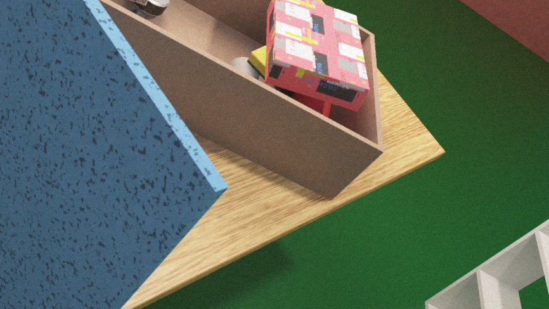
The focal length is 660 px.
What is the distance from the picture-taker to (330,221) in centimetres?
249.8

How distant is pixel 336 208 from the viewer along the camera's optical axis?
139.0cm

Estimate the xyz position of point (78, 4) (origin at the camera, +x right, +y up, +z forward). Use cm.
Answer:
(-22.2, 17.0, 74.9)

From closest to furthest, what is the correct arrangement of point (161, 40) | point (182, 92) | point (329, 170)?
point (161, 40) < point (182, 92) < point (329, 170)

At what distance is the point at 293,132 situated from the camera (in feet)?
4.09

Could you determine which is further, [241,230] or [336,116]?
[336,116]

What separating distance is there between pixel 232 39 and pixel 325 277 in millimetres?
1075

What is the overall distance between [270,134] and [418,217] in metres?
1.72

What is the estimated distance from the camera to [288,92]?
1.50 meters

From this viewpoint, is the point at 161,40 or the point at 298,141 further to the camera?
the point at 298,141

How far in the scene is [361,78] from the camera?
4.244ft

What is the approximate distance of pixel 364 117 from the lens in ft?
4.51

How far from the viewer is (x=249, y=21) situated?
1.54 meters

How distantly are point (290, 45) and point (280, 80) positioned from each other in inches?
3.13

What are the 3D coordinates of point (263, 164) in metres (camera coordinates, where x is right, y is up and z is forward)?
(-0.022, -0.020, 1.310)

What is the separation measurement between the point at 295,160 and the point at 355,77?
20.0 centimetres

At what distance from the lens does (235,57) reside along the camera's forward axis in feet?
4.87
